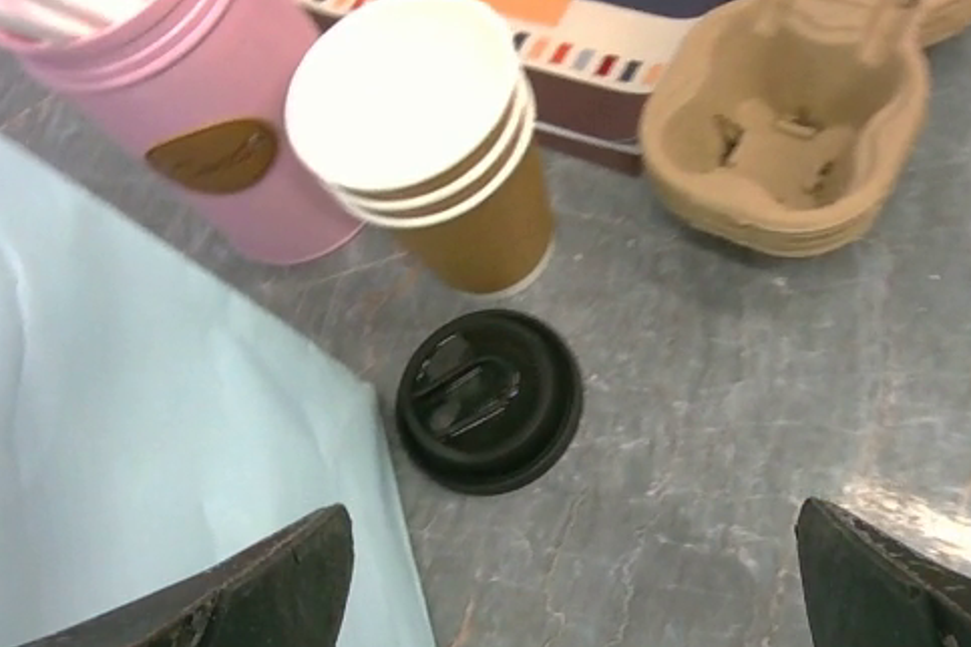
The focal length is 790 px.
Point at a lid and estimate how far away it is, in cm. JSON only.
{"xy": [491, 402], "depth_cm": 35.2}
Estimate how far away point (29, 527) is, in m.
0.173
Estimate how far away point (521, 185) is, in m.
0.316
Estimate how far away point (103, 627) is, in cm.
8.8
